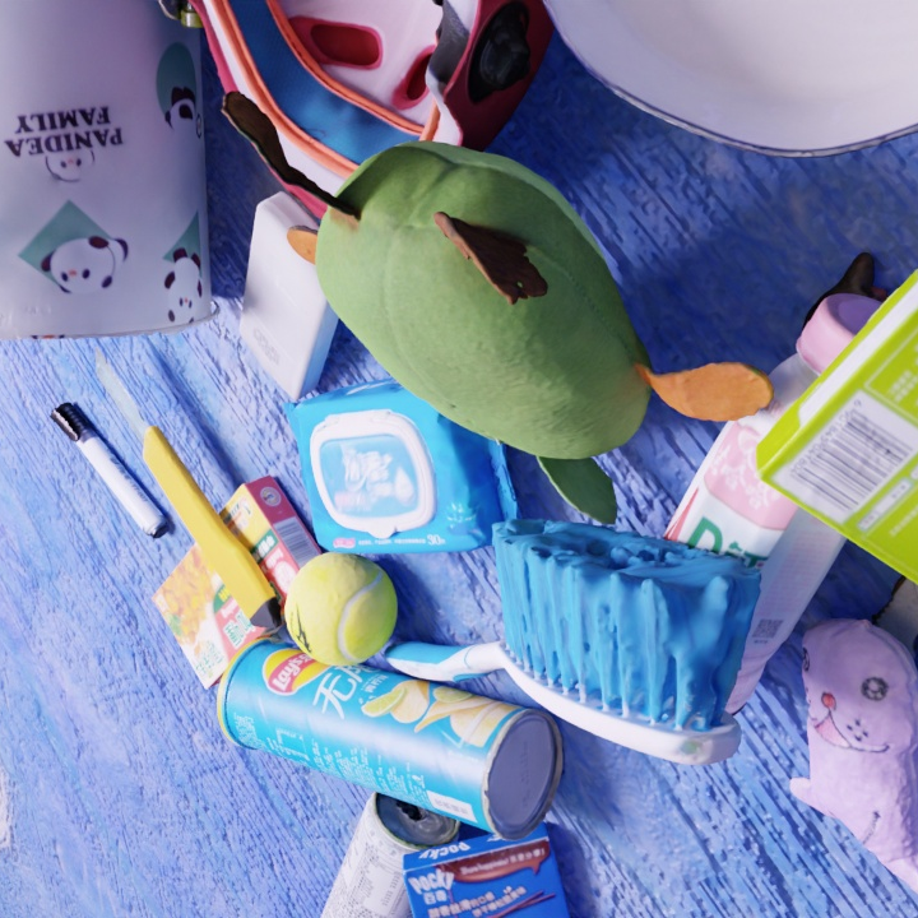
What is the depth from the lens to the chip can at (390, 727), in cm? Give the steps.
Edges: (227, 673), (557, 788)
Real size parallel to the image plane ≈ 20.3 cm
Apparent size = √((557 − 227)² + (788 − 673)²) = 349 px
Focal length ≈ 1170 px
Depth = focal length × real size ÷ apparent size = 1170 × 20.3 ÷ 349 = 68.1 cm
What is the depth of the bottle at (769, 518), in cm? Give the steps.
Edges: (866, 296), (732, 713)
Real size parallel to the image plane ≈ 17.8 cm
Apparent size = √((866 − 732)² + (713 − 296)²) = 438 px
Depth = focal length × real size ÷ apparent size = 1170 × 17.8 ÷ 438 = 47.5 cm
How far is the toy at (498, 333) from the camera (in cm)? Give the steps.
Edges: (230, 93), (624, 445)
Real size parallel to the image plane ≈ 20.9 cm
Apparent size = √((624 − 230)² + (445 − 93)²) = 528 px
Depth = focal length × real size ÷ apparent size = 1170 × 20.9 ÷ 528 = 46.3 cm
